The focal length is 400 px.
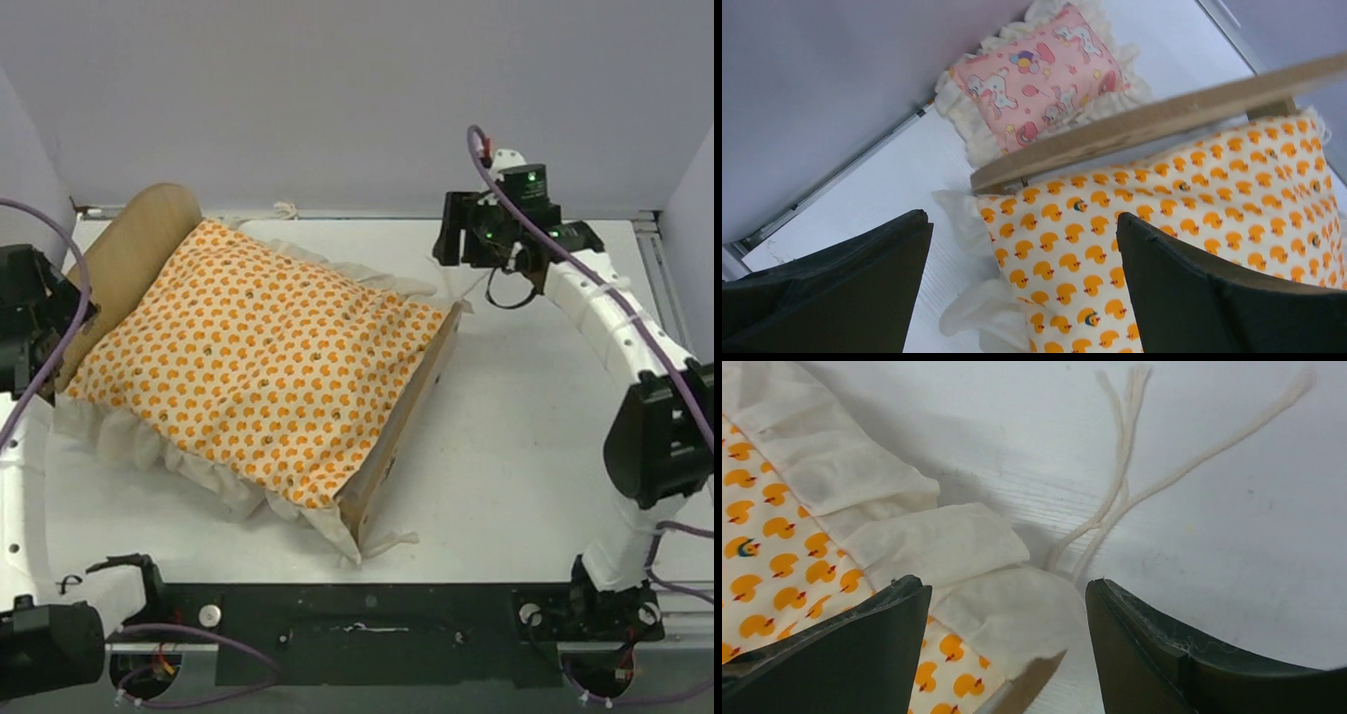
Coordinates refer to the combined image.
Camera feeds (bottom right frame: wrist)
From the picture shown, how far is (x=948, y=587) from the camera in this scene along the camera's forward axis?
225 millimetres

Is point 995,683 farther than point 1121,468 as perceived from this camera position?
No

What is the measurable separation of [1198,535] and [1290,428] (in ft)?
0.346

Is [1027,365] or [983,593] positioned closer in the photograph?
[983,593]

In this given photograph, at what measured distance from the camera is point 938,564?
0.225 m

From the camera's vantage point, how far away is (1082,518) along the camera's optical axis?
1.113ft

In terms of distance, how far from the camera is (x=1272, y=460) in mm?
313

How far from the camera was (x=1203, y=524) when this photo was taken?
32.1cm

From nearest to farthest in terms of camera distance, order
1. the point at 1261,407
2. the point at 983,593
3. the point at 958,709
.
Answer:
1. the point at 958,709
2. the point at 983,593
3. the point at 1261,407

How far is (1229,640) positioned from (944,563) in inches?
9.04

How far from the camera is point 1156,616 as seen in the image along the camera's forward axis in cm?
10.2

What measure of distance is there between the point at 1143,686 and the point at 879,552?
17.4cm

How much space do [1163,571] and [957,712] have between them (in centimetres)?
19.8

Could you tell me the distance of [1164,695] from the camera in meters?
0.075

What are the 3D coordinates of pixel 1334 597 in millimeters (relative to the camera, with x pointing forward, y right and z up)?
(302, 220, -44)

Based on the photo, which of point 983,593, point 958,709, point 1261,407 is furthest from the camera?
point 1261,407

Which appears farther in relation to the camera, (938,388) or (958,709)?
(938,388)

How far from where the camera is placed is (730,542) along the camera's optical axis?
0.215m

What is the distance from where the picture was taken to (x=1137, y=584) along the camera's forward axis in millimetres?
329

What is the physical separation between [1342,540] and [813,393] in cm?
40.6

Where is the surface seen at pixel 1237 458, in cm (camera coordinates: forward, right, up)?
(31.8, 15.8, 6.2)

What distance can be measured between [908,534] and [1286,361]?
1.023ft

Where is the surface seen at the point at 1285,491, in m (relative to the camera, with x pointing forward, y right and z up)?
(0.310, 0.191, 0.035)
